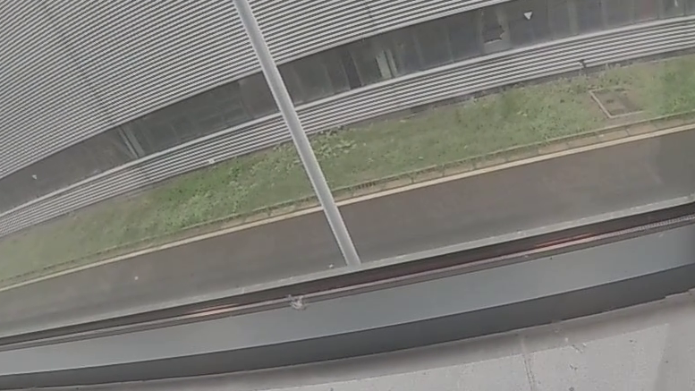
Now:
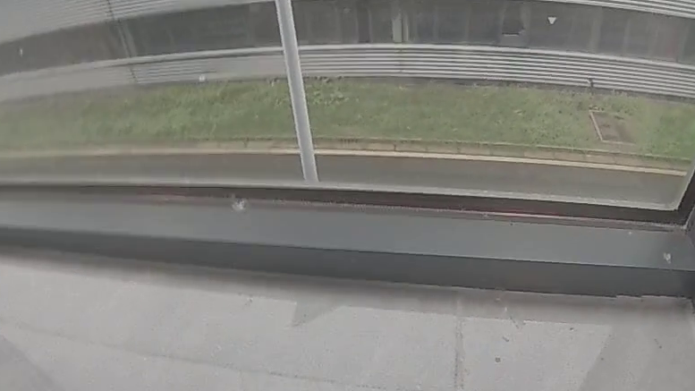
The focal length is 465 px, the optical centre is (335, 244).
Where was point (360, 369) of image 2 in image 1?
out of view
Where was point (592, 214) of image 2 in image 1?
[623, 226]
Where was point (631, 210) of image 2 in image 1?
[657, 212]
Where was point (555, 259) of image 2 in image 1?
[599, 280]
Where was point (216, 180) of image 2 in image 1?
[269, 283]
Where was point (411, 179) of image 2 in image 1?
[449, 239]
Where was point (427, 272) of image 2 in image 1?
[486, 323]
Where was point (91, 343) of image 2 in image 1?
out of view
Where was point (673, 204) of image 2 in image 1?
out of view
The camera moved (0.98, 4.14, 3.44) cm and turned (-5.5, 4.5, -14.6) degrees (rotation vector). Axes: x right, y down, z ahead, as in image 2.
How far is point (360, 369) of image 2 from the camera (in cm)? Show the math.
Same point in image 1: out of view, so can't triangulate
Estimated depth ≈ 40.6 cm
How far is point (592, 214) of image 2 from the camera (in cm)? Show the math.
Same point in image 1: (623, 226)
Lens distortion: too large to triangulate
Estimated depth ≈ 44.6 cm
